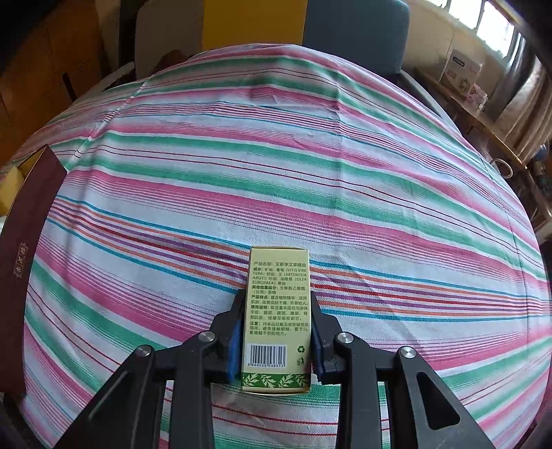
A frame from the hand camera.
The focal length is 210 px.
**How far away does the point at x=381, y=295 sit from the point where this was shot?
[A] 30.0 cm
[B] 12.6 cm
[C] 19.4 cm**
B

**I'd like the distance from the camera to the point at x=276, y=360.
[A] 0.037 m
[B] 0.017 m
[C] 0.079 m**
C

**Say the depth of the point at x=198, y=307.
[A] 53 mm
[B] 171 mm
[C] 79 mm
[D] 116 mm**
D

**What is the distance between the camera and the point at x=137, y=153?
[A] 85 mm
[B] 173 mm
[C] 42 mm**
B

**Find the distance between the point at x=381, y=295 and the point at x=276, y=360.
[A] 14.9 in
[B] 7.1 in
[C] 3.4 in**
C

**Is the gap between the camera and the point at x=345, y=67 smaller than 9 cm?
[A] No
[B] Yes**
A

